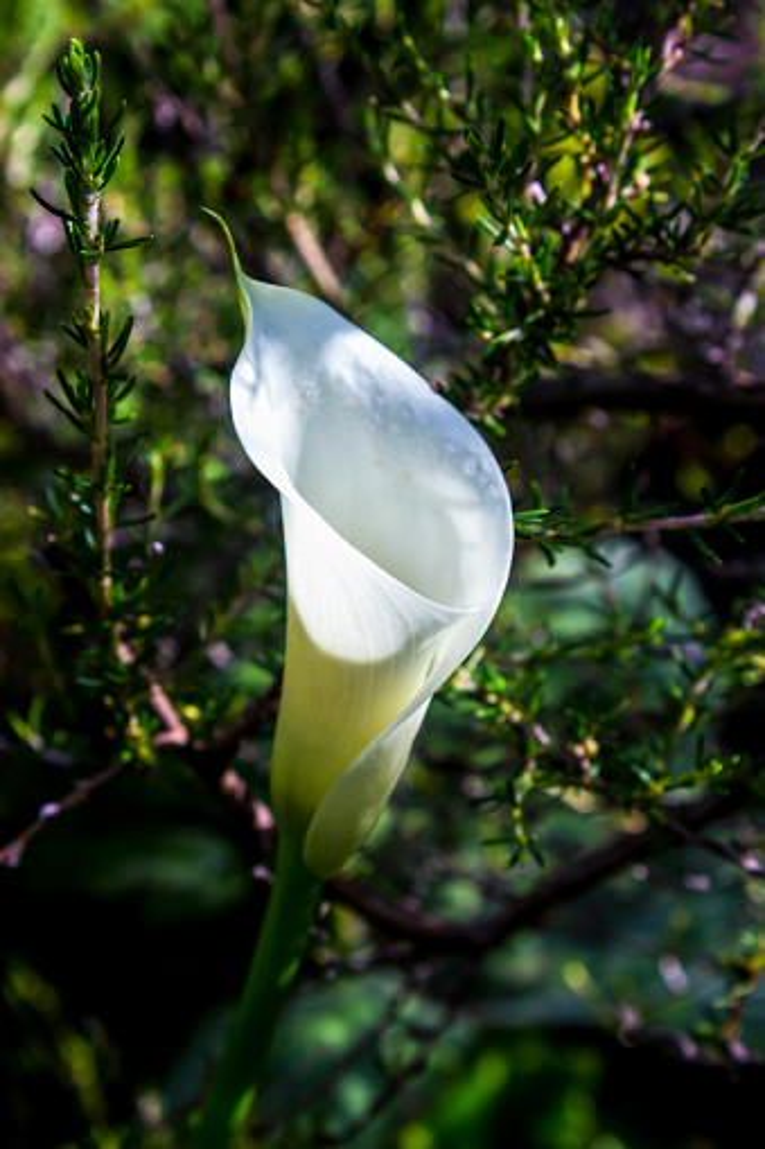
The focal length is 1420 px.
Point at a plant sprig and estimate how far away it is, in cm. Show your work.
Pixel: (91, 323)
Opposite edges: (73, 39), (113, 653)
Span in pixels = √((113 - 73)² + (653 - 39)²) = 615 px
Real span ≈ 12.3 cm
Distance = focal length × real span / span in pixels = 1420 × 12.3 / 615 = 28.4 cm
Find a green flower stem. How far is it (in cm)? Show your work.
Pixel: (260, 998)
Opposite edges: (213, 1147), (301, 843)
Span in pixels = √((301 - 213)² + (1147 - 843)²) = 316 px
Real span ≈ 7.6 cm
Distance = focal length × real span / span in pixels = 1420 × 7.6 / 316 = 34.2 cm
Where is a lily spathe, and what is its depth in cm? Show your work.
Pixel: (362, 554)
Opposite edges: (344, 319), (357, 847)
Span in pixels = √((357 - 344)² + (847 - 319)²) = 528 px
Real span ≈ 11.8 cm
Distance = focal length × real span / span in pixels = 1420 × 11.8 / 528 = 31.7 cm
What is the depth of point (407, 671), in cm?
30.9
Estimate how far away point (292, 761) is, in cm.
32.1
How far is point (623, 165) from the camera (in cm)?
34.6
